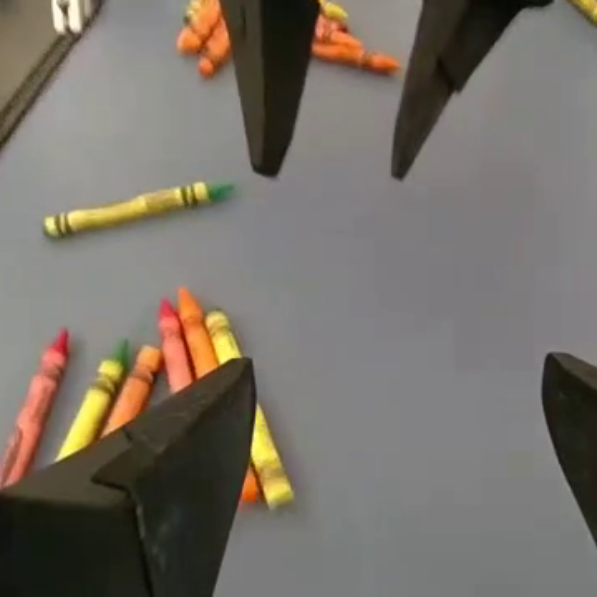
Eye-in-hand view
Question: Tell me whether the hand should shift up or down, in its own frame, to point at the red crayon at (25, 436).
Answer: down

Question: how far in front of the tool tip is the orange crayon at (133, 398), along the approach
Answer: 2.8 in

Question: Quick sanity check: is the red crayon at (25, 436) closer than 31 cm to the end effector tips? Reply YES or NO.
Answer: YES

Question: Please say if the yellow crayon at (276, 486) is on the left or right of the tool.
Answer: left

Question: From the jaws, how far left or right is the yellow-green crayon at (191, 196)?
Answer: left 3.4 in

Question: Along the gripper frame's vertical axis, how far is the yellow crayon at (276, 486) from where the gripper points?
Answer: down 2.2 in

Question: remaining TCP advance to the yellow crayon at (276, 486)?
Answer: 1.5 in

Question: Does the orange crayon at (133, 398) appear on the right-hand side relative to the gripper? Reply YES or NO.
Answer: NO

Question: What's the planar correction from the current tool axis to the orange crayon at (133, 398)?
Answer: left 3.4 in / down 1.8 in

